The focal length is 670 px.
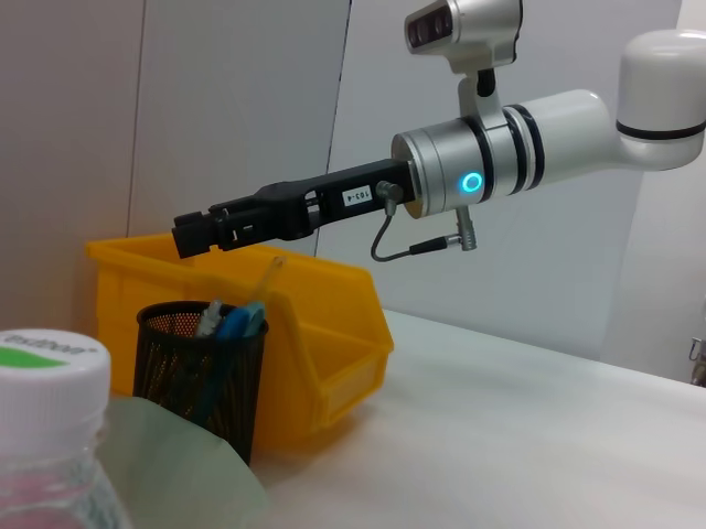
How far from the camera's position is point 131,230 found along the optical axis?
1.915ft

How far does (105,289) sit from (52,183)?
0.292 ft

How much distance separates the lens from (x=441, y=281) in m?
0.897

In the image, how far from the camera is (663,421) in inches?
25.86

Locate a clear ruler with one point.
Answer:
(265, 279)

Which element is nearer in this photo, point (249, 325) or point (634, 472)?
point (249, 325)

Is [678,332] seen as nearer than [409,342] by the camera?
No

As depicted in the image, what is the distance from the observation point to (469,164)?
1.426 feet

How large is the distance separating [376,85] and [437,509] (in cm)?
59.9

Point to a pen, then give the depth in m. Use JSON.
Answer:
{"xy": [210, 320], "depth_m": 0.415}

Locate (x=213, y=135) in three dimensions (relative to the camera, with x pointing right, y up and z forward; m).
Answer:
(-0.131, 0.130, 0.666)

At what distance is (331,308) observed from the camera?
0.583m

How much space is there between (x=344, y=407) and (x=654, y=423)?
0.336 m

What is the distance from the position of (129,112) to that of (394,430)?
339 mm

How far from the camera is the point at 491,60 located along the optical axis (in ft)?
1.356

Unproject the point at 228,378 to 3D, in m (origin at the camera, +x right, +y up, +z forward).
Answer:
(-0.071, -0.068, 0.410)

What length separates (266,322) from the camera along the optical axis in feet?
1.449

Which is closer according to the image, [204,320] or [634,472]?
[204,320]

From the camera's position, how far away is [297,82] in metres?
0.798
